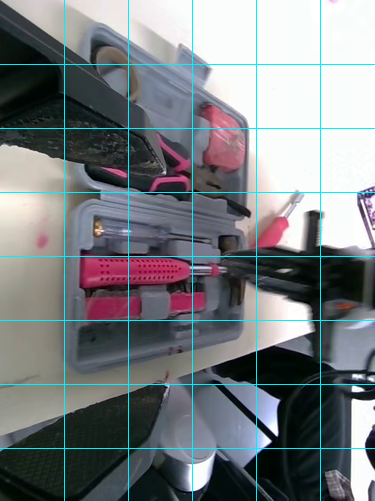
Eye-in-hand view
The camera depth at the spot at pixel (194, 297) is 11 inches.
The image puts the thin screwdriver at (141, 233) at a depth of 10 inches.
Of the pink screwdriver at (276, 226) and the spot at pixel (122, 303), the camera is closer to the spot at pixel (122, 303).
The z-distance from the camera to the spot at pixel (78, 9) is 9 inches.
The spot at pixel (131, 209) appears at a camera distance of 9 inches.
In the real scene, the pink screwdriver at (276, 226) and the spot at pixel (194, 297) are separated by 7 inches, point to point.
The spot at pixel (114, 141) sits 3 inches from the camera.
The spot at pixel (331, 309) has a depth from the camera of 8 inches.
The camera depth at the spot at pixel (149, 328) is 10 inches.
